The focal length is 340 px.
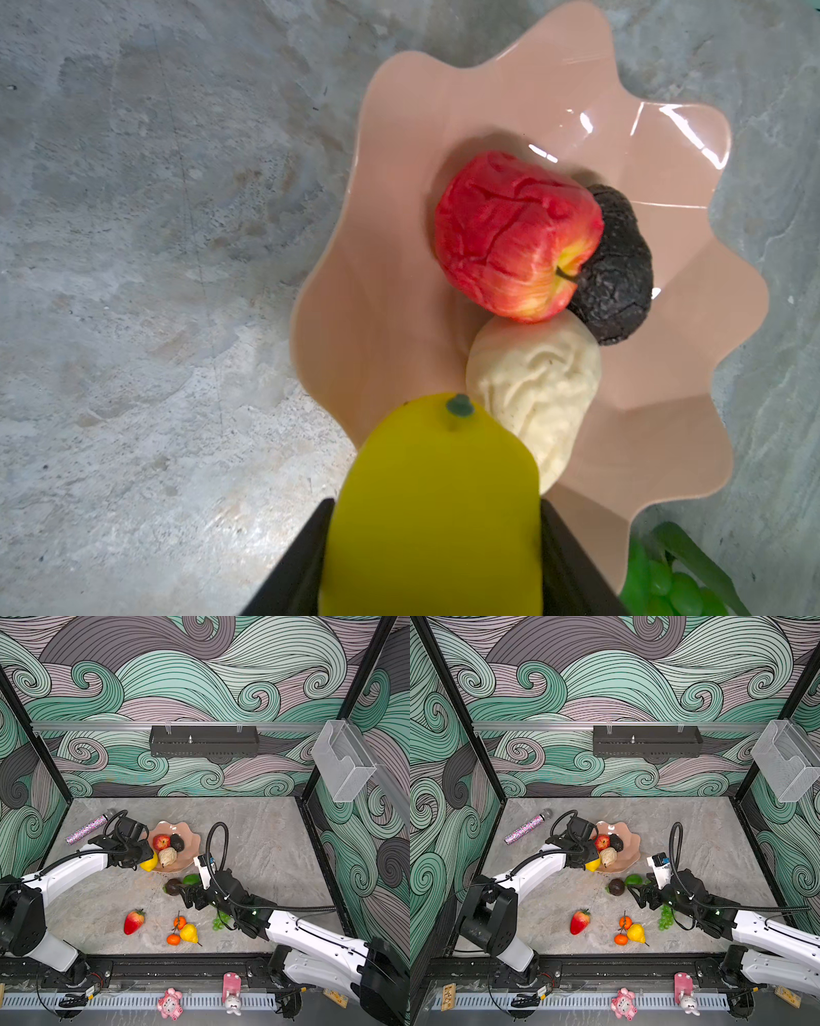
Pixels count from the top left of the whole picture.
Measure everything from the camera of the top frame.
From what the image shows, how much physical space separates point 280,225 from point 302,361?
89 millimetres

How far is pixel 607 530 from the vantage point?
0.575 ft

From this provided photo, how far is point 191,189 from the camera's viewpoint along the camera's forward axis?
0.17m

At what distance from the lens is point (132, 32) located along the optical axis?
0.17 meters

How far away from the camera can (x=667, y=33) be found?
25.5 cm

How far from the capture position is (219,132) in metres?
0.17

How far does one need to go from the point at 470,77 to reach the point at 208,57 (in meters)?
0.12

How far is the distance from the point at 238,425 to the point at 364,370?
0.08 metres

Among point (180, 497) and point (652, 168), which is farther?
point (652, 168)

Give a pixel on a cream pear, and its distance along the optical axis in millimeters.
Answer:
(534, 383), 146 millimeters

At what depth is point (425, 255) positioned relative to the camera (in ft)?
0.60

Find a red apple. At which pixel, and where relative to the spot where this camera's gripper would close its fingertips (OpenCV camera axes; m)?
(513, 240), offset (0.036, -0.078, 0.041)

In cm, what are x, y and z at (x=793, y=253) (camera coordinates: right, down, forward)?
(35.6, -4.7, 30.1)

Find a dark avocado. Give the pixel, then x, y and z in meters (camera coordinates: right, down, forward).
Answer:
[617,277], at (0.104, -0.014, 0.167)

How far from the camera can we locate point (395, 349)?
0.17 meters

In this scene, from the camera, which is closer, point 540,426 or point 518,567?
point 518,567

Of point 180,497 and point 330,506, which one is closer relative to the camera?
point 330,506

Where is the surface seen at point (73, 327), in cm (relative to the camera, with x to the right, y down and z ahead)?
(-14.6, 0.8, 15.9)

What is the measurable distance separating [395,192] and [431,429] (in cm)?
10.5

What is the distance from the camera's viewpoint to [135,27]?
0.17m
